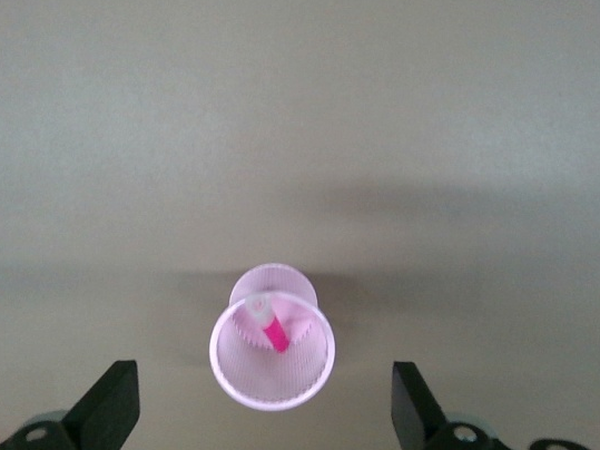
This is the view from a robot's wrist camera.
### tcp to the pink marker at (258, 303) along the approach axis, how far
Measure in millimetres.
Looks like 130 millimetres.

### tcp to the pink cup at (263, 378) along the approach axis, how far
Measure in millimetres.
Looks like 182 millimetres.

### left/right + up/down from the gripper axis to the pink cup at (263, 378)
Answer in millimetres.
It's 14 millimetres to the left and 80 millimetres down.

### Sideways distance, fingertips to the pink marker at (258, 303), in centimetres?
It's 1.3 centimetres to the left.

